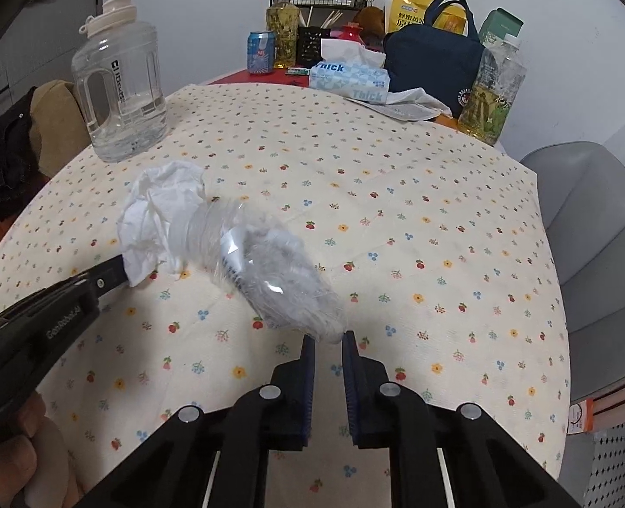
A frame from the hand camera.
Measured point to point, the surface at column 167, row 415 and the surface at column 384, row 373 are 12.1 cm apart.
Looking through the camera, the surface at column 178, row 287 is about 16.7 cm away.
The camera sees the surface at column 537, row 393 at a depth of 12.6 cm.
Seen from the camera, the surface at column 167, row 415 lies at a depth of 11.4 cm.
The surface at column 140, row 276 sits 16.0 cm from the camera.
